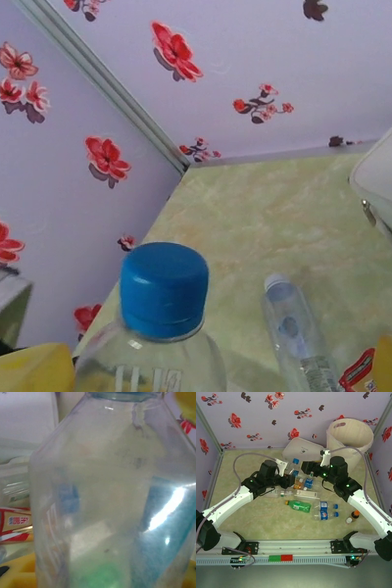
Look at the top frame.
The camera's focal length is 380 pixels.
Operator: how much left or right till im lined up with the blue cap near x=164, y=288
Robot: 18 millimeters to the left
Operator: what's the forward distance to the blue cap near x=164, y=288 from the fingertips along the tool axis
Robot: 31 millimeters
